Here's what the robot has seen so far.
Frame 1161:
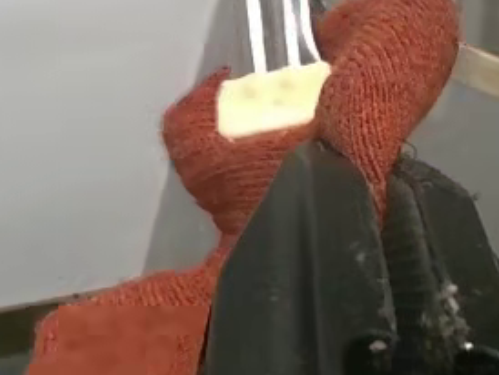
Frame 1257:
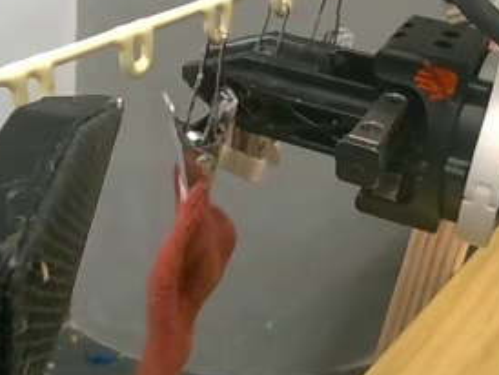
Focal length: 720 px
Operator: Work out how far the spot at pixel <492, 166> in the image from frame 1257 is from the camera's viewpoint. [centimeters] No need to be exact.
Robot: 19 cm
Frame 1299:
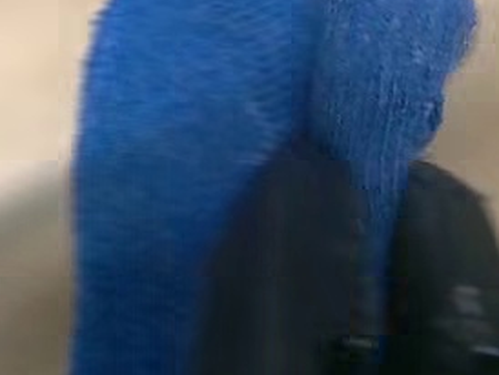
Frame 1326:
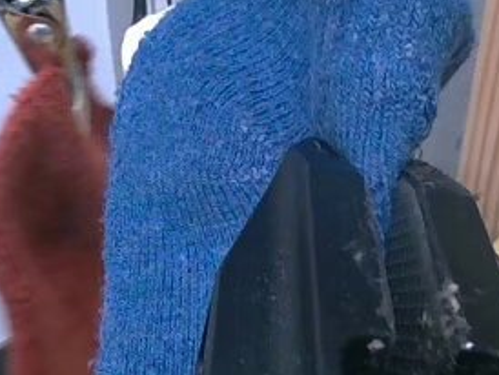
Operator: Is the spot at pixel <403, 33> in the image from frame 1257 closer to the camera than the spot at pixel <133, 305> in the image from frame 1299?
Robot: no
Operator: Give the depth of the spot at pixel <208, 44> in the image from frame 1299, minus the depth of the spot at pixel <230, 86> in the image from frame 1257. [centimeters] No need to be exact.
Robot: -11 cm
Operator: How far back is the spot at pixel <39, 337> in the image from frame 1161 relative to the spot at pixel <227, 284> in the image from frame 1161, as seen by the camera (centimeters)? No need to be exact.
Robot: 3 cm
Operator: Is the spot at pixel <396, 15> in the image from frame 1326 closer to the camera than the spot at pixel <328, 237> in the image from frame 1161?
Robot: no
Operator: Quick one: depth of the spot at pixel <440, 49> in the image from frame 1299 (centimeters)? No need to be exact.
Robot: 9 cm
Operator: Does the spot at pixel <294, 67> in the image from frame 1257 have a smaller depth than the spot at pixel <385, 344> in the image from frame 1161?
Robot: no
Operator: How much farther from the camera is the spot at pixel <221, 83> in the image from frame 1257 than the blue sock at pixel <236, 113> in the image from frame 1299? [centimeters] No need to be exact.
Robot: 12 cm
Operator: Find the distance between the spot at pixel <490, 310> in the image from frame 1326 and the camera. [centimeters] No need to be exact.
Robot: 7 cm
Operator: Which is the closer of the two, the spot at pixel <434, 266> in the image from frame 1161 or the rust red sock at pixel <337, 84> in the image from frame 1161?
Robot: the spot at pixel <434, 266> in the image from frame 1161
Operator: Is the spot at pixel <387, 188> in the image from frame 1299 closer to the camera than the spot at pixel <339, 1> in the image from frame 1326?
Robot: yes
